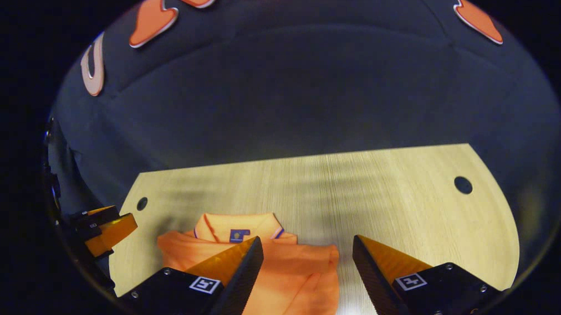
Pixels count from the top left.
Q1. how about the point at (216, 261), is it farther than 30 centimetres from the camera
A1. nope

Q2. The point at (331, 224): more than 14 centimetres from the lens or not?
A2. yep

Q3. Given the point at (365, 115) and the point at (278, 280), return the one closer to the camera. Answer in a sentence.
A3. Of the point at (365, 115) and the point at (278, 280), nearest the camera position is the point at (278, 280).

